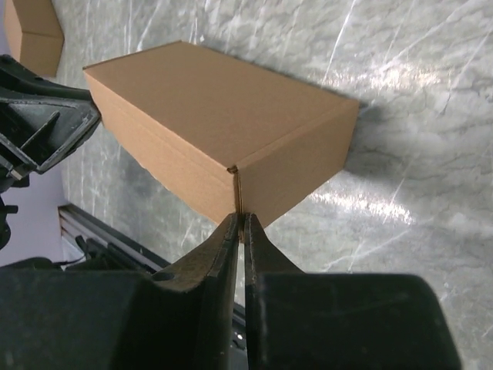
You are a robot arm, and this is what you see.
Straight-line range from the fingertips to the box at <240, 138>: 4.0 centimetres.
